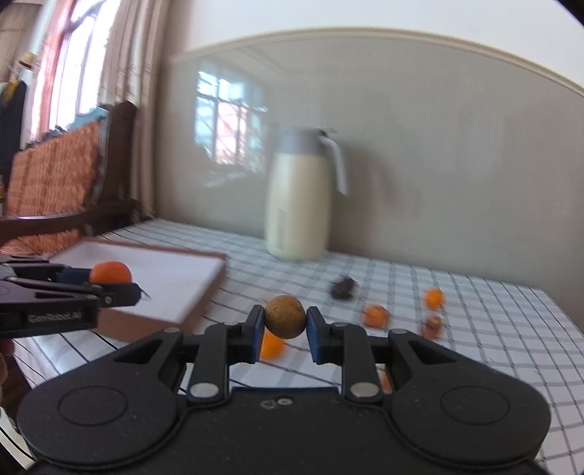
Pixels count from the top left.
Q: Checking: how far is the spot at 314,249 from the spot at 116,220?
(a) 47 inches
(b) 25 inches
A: b
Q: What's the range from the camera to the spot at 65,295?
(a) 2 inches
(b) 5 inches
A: b
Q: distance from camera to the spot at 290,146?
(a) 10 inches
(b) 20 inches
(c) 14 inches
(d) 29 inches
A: b
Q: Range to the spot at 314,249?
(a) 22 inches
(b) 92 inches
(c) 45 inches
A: a
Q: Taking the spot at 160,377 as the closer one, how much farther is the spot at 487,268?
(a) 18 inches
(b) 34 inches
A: a
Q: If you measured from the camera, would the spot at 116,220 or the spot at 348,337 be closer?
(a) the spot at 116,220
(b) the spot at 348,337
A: b
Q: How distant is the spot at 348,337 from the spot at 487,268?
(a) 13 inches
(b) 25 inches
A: b
